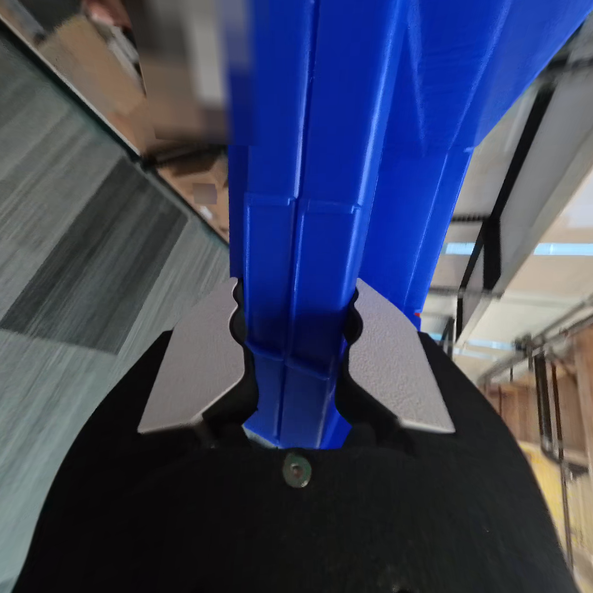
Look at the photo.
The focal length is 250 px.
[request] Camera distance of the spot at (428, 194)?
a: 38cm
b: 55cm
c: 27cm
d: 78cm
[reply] c: 27cm
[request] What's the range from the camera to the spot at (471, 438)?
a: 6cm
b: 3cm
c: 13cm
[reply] a: 6cm
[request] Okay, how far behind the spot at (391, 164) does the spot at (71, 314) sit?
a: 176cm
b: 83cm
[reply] b: 83cm
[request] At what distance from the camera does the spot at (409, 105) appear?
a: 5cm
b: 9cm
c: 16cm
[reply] c: 16cm
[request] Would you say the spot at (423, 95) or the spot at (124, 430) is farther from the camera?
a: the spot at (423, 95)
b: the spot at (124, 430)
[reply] a: the spot at (423, 95)
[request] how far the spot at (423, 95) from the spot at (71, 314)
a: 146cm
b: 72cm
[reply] a: 146cm
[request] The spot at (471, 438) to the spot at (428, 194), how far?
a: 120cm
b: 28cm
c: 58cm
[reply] b: 28cm
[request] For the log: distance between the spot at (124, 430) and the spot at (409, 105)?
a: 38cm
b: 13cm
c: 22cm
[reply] c: 22cm
